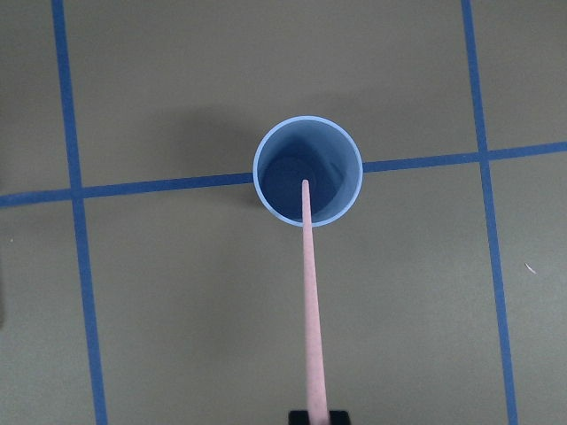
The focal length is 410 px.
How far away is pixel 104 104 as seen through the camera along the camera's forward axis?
37.6cm

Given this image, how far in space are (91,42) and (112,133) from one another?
85 millimetres

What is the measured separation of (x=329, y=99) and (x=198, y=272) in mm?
207

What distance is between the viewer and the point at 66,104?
14.68 inches

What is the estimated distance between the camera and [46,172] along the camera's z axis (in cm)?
37.0

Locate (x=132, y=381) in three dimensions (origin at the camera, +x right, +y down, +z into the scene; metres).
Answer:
(-0.140, 0.156, 0.376)

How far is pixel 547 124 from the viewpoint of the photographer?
42.2cm

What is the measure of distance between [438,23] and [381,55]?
0.227ft

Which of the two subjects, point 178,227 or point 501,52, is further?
point 501,52

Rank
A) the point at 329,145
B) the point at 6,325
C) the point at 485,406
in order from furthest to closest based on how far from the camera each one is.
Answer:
the point at 485,406
the point at 6,325
the point at 329,145

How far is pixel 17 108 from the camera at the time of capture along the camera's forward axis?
1.208 ft

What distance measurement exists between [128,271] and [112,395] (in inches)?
4.49

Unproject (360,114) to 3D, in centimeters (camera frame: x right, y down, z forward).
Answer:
(7.4, -9.5, 40.2)

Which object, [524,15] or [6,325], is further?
[524,15]

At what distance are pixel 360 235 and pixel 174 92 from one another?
0.731ft

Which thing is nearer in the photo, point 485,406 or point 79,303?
point 79,303

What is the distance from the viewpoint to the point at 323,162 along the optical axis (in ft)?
1.202

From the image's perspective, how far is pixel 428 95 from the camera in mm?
409

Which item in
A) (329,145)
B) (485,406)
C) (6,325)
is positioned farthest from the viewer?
(485,406)

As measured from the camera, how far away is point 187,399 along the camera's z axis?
38.1cm

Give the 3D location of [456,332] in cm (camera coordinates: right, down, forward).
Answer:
(17.2, 12.1, 40.9)

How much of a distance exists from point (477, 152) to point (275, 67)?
0.722 ft

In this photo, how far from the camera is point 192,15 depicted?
38.5cm
